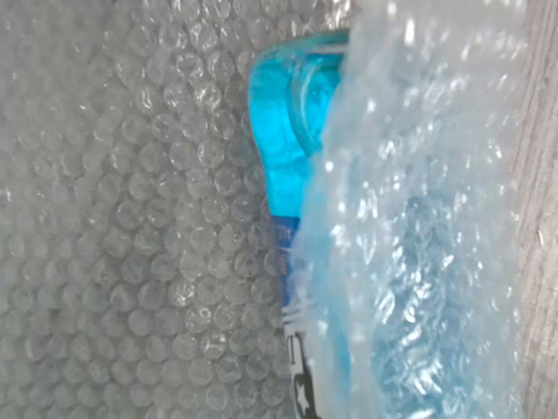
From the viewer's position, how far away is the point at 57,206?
169mm

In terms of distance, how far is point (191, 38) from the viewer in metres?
0.156

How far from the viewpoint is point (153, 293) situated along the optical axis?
168mm

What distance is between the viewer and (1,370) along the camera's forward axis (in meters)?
0.186

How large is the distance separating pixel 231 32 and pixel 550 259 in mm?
134

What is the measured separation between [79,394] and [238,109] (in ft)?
0.387

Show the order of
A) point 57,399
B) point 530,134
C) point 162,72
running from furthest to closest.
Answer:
1. point 57,399
2. point 162,72
3. point 530,134

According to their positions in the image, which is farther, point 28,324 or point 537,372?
point 28,324

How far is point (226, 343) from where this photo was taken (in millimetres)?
165

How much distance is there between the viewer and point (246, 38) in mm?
151

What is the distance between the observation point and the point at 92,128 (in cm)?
16.5

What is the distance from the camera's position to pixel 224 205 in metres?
0.161

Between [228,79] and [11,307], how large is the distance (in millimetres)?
116

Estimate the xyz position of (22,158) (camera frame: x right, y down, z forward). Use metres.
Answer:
(-0.090, -0.017, 0.171)

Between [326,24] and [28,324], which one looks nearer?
[326,24]

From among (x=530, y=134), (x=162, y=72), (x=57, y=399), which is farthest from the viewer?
(x=57, y=399)

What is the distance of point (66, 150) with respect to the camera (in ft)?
0.548

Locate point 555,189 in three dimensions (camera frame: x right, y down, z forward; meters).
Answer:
(0.095, -0.007, 0.131)

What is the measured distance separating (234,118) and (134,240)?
56 millimetres

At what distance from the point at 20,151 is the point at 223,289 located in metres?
0.087

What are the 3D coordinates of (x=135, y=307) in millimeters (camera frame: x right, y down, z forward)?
(-51, 34, 169)

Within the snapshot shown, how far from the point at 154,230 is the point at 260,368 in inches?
2.45
